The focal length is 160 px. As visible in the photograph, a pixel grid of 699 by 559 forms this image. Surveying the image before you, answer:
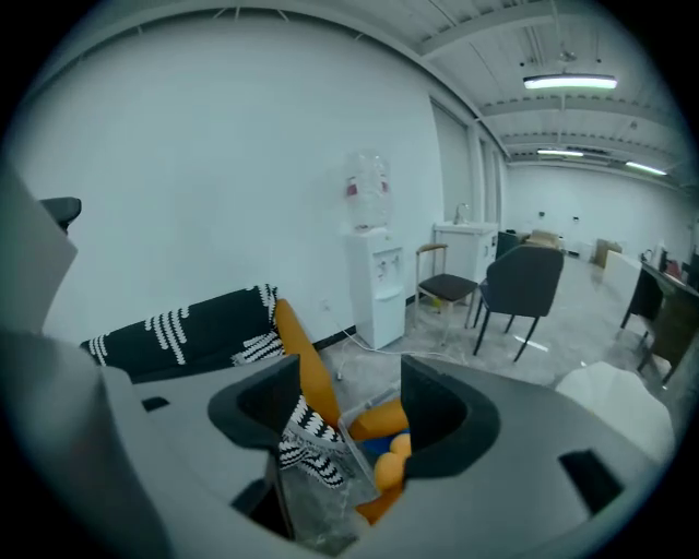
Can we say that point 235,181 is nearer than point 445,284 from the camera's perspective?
Yes

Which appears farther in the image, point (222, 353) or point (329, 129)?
point (329, 129)

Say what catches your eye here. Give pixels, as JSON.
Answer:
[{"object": "bin", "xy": [363, 463]}]

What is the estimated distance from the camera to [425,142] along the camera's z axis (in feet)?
4.199

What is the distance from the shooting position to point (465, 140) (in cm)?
199.3

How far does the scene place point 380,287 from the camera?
38.22 inches

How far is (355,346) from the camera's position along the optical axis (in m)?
1.214

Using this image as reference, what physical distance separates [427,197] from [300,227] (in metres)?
1.275

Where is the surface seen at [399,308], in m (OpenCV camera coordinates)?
(0.347, 0.214, 1.101)

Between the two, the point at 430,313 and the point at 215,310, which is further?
the point at 430,313

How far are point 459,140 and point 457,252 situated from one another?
2120mm

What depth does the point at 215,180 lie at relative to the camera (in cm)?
62.4

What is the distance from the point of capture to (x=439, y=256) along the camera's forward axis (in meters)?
1.642

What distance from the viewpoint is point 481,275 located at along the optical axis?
149.7 centimetres

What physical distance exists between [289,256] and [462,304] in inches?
65.93

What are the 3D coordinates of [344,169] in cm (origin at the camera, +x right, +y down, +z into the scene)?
(-2.5, -63.6, 87.5)

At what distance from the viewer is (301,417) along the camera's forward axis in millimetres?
414

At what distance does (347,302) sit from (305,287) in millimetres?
357
